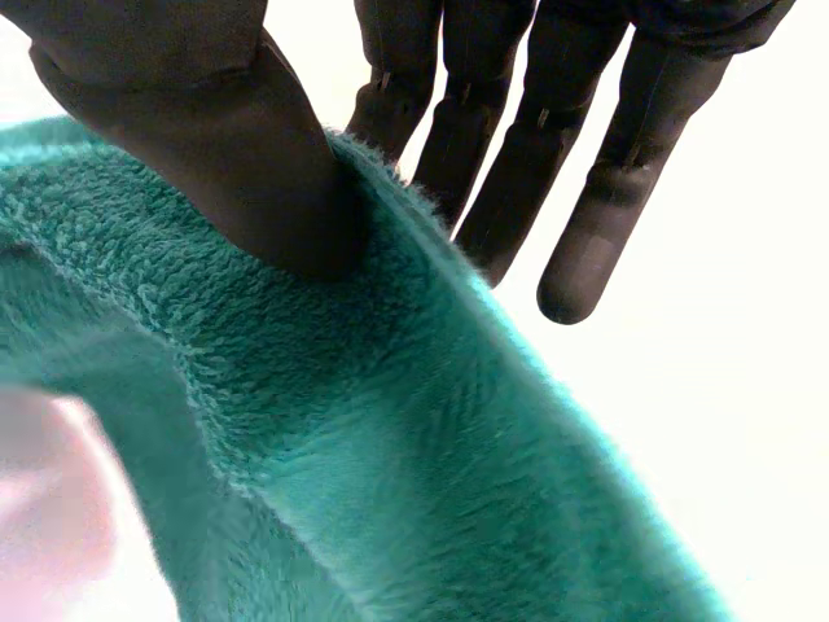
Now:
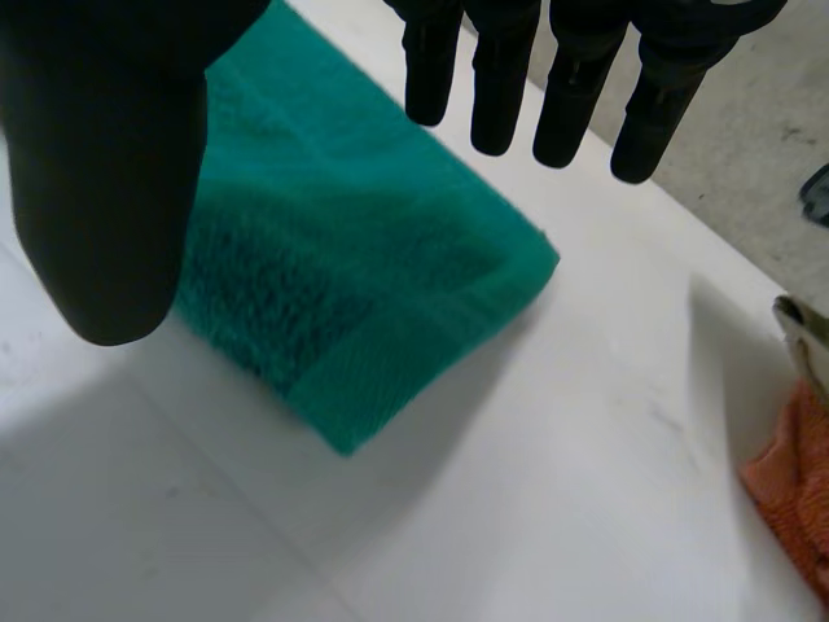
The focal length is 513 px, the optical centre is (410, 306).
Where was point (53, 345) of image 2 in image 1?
out of view
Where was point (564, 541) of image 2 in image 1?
out of view
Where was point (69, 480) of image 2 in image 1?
out of view
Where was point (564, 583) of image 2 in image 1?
out of view
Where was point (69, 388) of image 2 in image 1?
out of view
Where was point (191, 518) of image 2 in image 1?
out of view
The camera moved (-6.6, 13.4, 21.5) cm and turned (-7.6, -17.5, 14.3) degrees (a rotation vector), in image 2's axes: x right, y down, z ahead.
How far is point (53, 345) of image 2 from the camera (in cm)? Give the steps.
Same point in image 1: out of view, so can't triangulate
Depth by eye: about 11.4 cm
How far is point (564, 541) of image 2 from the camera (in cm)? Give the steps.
Same point in image 1: out of view, so can't triangulate
Depth by eye: about 15.0 cm
